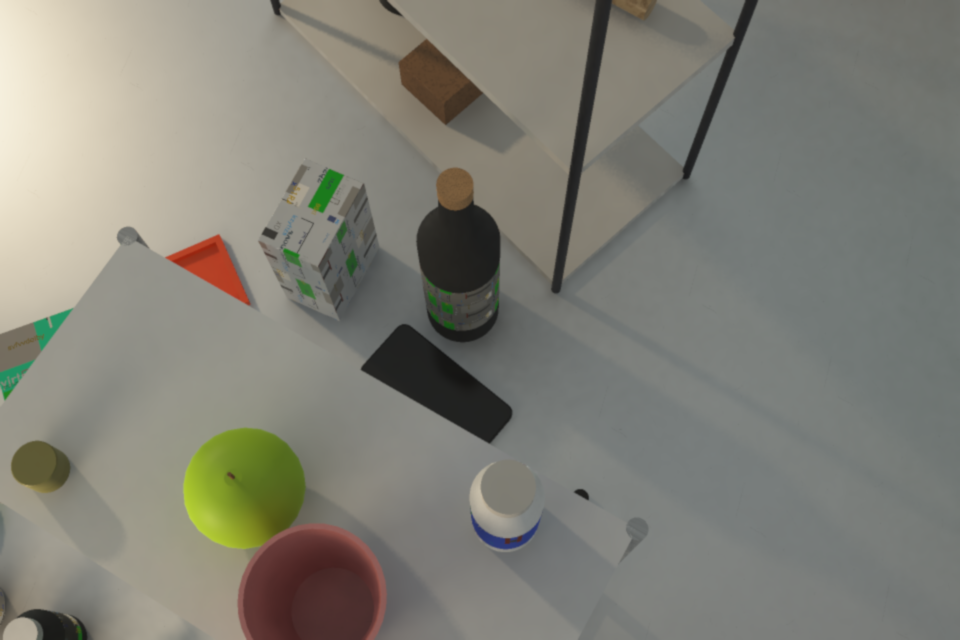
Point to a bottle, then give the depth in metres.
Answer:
(506, 505), 0.602 metres

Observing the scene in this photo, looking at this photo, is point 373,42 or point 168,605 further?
point 373,42

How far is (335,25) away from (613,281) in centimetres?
43.7

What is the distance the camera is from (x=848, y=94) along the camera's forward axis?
1.26 meters

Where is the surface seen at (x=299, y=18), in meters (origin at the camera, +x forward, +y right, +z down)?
(1.282, -0.207, -0.346)

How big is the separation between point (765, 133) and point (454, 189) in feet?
1.63

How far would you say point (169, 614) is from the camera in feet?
3.55

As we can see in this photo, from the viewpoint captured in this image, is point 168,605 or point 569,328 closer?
point 168,605

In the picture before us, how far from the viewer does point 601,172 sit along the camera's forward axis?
121.7 centimetres

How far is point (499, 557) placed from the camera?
2.306 ft

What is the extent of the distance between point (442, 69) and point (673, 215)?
0.970 feet

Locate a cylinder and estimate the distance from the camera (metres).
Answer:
(40, 467), 0.699 metres

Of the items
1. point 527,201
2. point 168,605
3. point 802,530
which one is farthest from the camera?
point 527,201

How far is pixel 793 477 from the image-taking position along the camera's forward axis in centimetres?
112.0

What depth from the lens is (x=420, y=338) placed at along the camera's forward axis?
1.16 meters

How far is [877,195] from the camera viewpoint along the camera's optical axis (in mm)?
1218

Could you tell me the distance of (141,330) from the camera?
75.3cm

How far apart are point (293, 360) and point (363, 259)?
427 mm

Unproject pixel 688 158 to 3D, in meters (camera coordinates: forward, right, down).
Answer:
(1.184, 0.221, -0.171)
